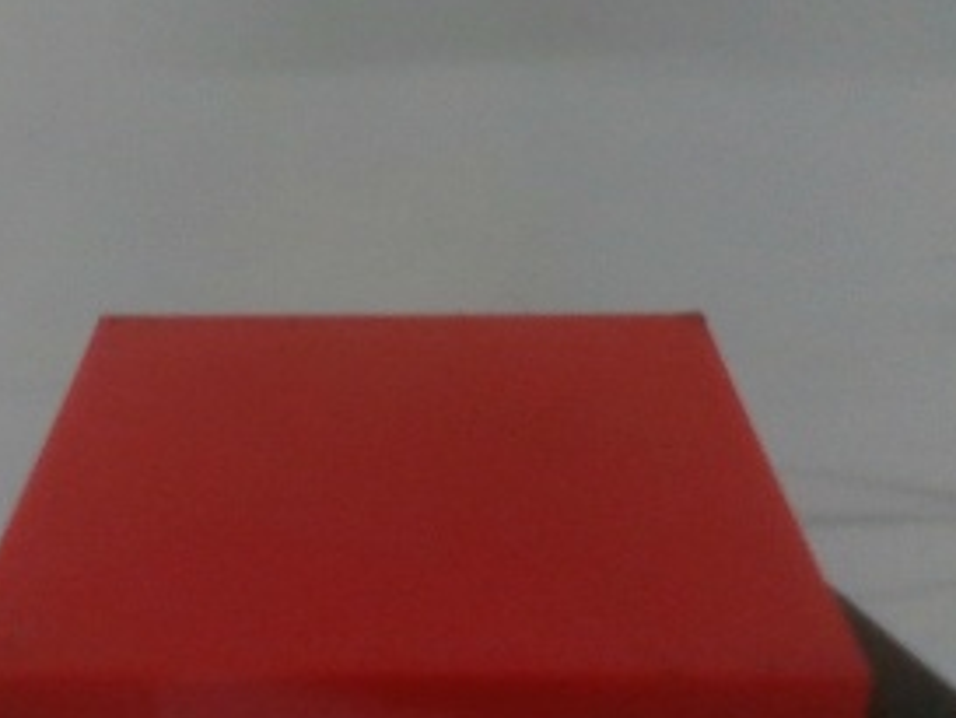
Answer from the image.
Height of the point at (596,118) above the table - 0.0 in
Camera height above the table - 7.3 in
